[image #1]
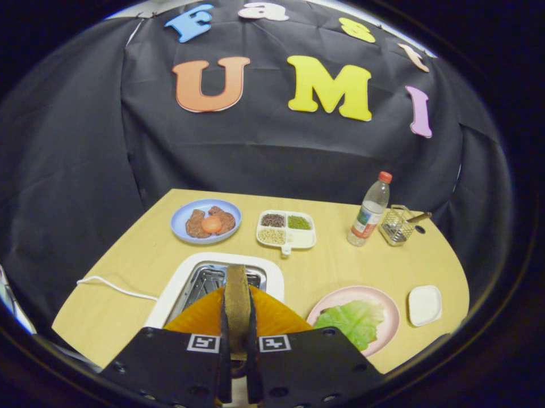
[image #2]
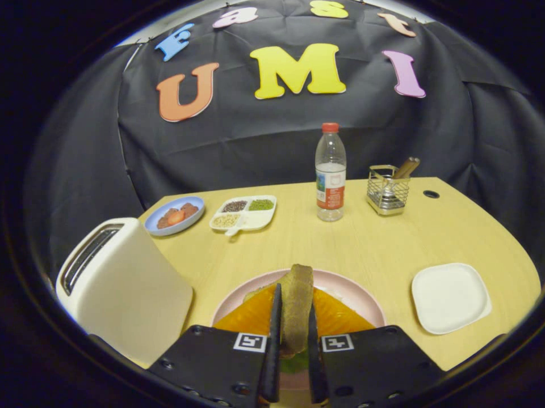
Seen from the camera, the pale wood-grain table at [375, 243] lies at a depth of 30.1 cm.
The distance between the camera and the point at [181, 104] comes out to 60.3 cm.
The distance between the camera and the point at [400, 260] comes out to 24.5 cm.
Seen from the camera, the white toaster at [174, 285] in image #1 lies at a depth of 14.4 cm.
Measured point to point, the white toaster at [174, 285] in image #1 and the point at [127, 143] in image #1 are 76.7 cm apart.
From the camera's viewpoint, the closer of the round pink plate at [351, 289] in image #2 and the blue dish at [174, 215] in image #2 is the round pink plate.
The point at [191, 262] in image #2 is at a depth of 32.7 cm.
